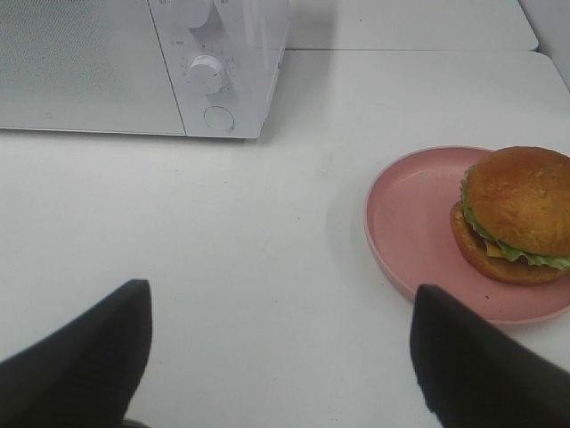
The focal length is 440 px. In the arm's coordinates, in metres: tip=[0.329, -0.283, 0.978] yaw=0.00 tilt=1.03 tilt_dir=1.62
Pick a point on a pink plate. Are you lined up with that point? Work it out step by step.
Pink plate: pixel (410, 224)
Going straight down, the gripper lands: below the image
Offset right in the image ≈ 0.110 m
Offset up in the image ≈ 0.201 m
Image right, in the arm's axes = (cos(yaw), sin(yaw)) = (cos(0.00), sin(0.00)) = (1.000, 0.000)
Image up, in the arm's axes = (-sin(yaw), cos(yaw)) = (0.000, 1.000)
Move = offset right * image right + offset up * image up = 0.110 * (1.000, 0.000) + 0.201 * (0.000, 1.000) = (0.110, 0.201) m
Target = tip + move = (0.329, -0.283) + (0.110, 0.201) = (0.439, -0.082) m
Length of the move = sqrt(0.110^2 + 0.201^2) = 0.229 m
Lined up (within 0.02 m)? 0.229 >= 0.02, so no
